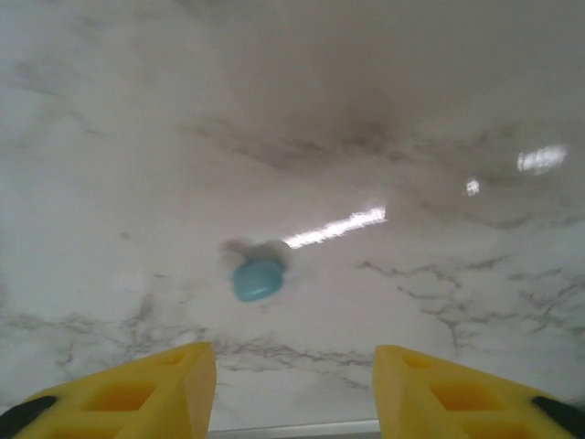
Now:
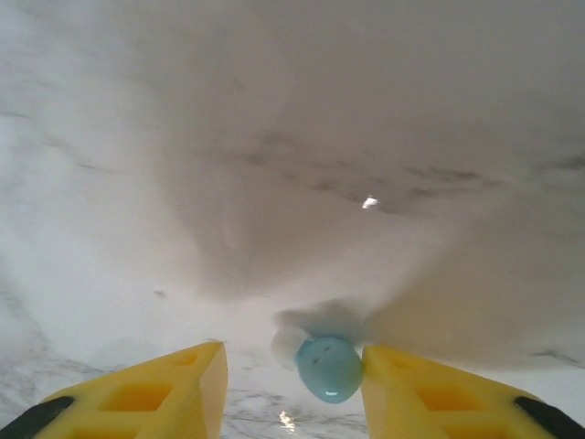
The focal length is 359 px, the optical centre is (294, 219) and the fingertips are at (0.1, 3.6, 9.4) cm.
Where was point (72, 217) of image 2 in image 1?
[70, 171]
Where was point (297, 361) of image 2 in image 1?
[234, 277]
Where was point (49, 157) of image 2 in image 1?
[64, 123]
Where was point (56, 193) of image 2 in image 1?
[62, 151]
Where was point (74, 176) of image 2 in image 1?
[81, 139]
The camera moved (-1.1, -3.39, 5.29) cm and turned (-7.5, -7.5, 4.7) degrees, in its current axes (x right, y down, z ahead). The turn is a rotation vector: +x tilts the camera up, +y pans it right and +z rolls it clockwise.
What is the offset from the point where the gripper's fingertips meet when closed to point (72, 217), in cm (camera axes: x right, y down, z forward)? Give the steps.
Same point in image 1: (70, 171)
Lens distortion: small
Without the rotation = (70, 171) rotated by (7.5, 7.5, -4.7) degrees = (122, 143)
Disparity in y = 143 - 217 = -74 px
Pixels from centre = 143 - 219 = -76 px
Depth = (focal length × move down - pixels from centre × move ahead) / disparity = (359 × (-3.39) - (-76) × 5.29) / (-74) = (-1217.01 - (-402.04)) / (-74) = -814.97 / (-74) = 11.0 cm
Right of the camera = (x - centre x) × depth / focal length = (72 - 294) × 11.0 / 359 = -6.8 cm
Down from the camera = (y - centre y) × depth / focal length = (217 - 219) × 11.0 / 359 = -0.1 cm
Offset = (right, down, depth) - fingertips = (-6.8, -0.1, 11.0) - (0.1, 3.6, 9.4) = (-6.9, -3.7, 1.6) cm
Between the fingers? no
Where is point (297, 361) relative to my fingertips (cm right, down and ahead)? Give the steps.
Same point in image 1: (234, 277)
Lens distortion: small
Without the rotation = (234, 277) rotated by (7.5, 7.5, -4.7) degrees = (285, 232)
Disparity in y = 232 - 361 = -129 px
Pixels from centre = 232 - 219 = 13 px
Depth = (focal length × move down - pixels from centre × move ahead) / disparity = (359 × (-3.39) - 13 × 5.29) / (-129) = (-1217.01 - 68.77) / (-129) = -1285.78 / (-129) = 10.0 cm
Right of the camera = (x - centre x) × depth / focal length = (297 - 294) × 10.0 / 359 = 0.1 cm
Down from the camera = (y - centre y) × depth / focal length = (361 - 219) × 10.0 / 359 = 4.0 cm
Offset = (right, down, depth) - fingertips = (0.1, 4.0, 10.0) - (0.1, 3.6, 9.4) = (0.0, 0.4, 0.6) cm
Between the fingers? yes
